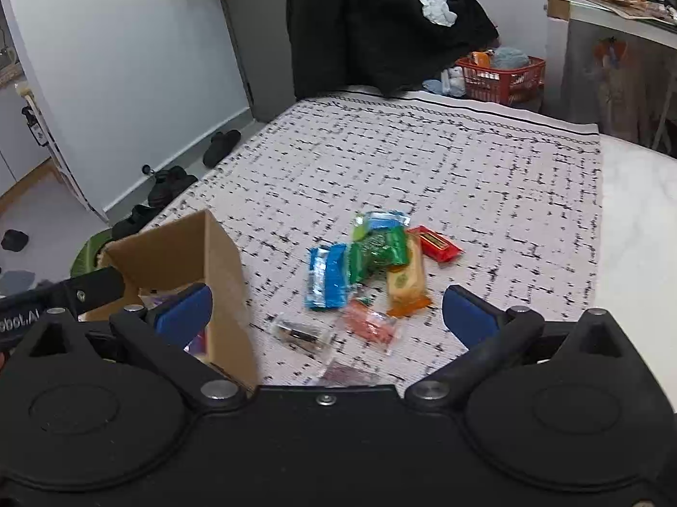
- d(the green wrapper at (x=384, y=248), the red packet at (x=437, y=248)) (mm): 63
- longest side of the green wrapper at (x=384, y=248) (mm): 67
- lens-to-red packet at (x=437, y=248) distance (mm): 373
